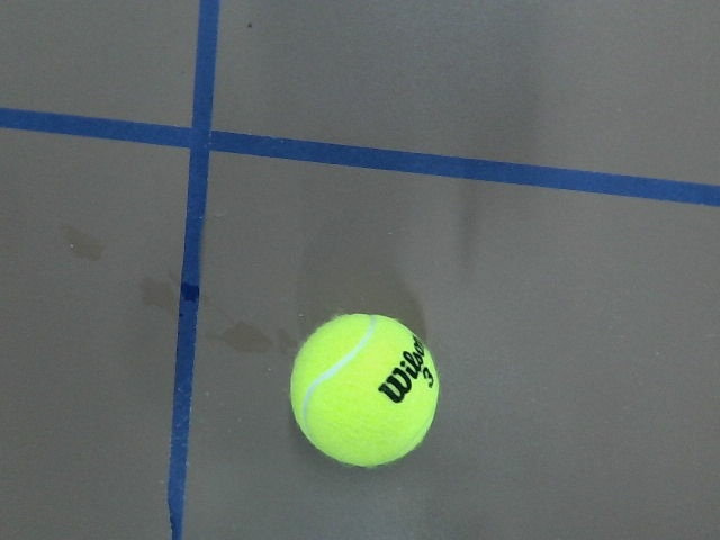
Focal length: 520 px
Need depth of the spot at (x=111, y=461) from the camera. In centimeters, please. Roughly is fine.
29 cm
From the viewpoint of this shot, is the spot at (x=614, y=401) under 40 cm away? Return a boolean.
True
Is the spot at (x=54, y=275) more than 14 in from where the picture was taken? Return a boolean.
False
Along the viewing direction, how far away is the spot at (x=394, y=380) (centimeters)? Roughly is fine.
22 cm
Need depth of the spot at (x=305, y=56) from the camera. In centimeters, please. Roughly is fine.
26 cm
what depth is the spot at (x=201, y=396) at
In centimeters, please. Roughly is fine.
29 cm
